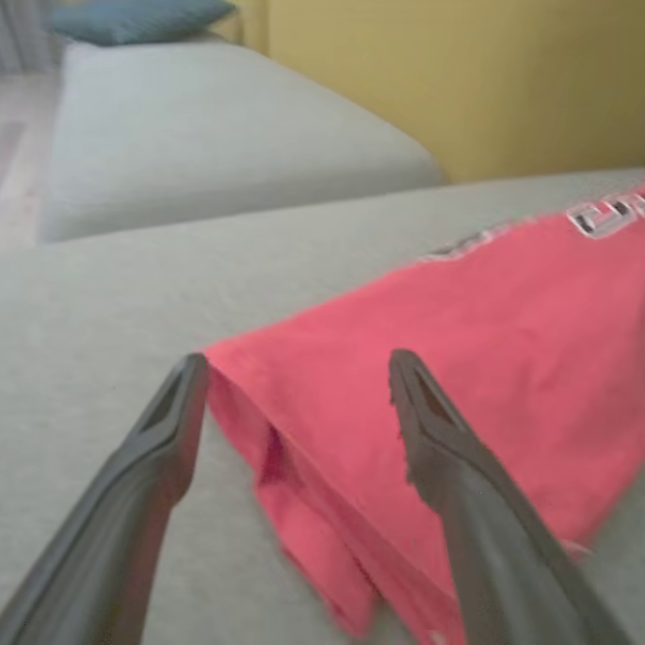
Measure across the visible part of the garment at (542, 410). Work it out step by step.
Actual size ≈ 15.3 cm
Edge pixels: (469, 238), (594, 532)
Apparent size = √((594 − 469)² + (532 − 238)²) = 319 px
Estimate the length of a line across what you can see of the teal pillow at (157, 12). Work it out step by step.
Actual size ≈ 59.7 cm
Edge pixels: (51, 20), (234, 7)
Apparent size = √((234 − 51)² + (20 − 7)²) = 183 px
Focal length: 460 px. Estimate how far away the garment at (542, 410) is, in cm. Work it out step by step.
Depth = focal length × actual size / apparent size = 460 × 15.3 / 319 = 22.1 cm
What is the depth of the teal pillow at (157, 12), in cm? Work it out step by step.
Depth = focal length × actual size / apparent size = 460 × 59.7 / 183 = 150.1 cm
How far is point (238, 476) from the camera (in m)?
0.195
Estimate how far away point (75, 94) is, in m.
0.890
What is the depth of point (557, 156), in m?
0.628
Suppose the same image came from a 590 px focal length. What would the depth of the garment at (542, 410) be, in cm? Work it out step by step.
Depth = focal length × actual size / apparent size = 590 × 15.3 / 319 = 28.3 cm
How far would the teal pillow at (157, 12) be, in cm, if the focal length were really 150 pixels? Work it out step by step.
Depth = focal length × actual size / apparent size = 150 × 59.7 / 183 = 48.9 cm
